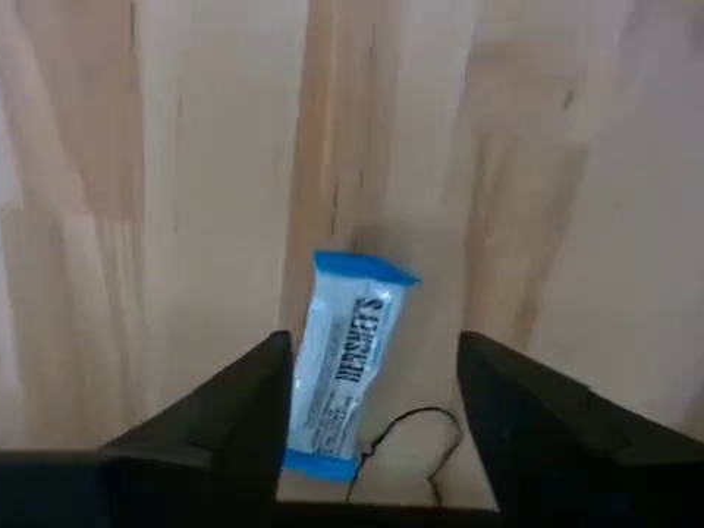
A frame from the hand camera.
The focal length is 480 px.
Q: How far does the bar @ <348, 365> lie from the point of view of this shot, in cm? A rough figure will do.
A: ~16 centimeters
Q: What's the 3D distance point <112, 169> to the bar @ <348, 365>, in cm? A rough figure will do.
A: ~10 centimeters
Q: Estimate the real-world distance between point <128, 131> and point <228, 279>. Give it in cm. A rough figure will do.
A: ~5 centimeters
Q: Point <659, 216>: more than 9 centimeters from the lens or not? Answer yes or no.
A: yes
